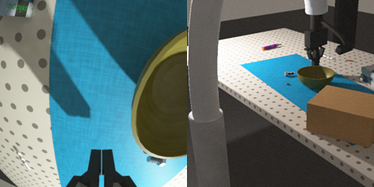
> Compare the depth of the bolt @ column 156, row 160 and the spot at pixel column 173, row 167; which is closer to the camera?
The bolt @ column 156, row 160 is closer.
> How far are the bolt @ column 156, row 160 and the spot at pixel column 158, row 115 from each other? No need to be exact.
Estimated: 9 cm.
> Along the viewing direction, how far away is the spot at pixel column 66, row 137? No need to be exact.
16 cm or so.
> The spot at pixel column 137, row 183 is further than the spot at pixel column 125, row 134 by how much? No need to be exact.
Just about 7 cm.
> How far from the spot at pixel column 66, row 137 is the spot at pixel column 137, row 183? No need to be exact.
20 cm or so.
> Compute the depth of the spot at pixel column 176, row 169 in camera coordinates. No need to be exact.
Roughly 19 cm.
